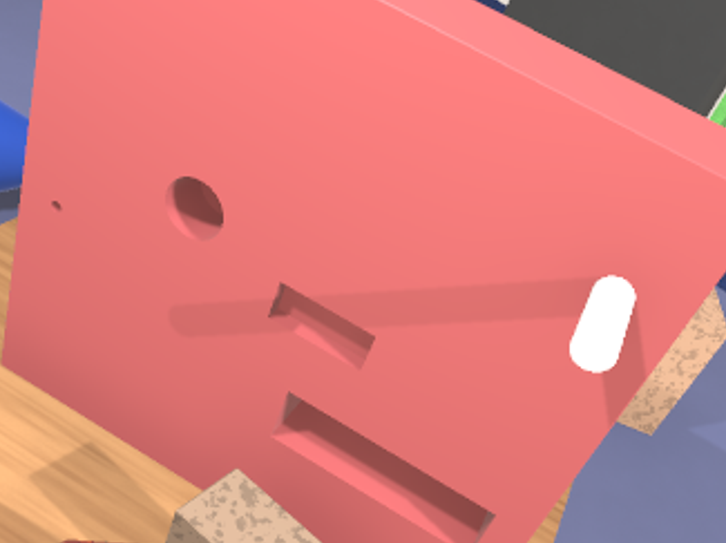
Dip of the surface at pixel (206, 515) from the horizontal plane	1°
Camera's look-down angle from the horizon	33°
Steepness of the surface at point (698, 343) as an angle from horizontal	90°
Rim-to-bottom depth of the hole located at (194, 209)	21 mm
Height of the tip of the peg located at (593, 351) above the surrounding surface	31 mm
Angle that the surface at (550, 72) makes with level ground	1°
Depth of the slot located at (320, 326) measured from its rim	7 mm
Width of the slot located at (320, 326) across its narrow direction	15 mm
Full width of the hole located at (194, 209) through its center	22 mm
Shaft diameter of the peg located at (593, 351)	12 mm
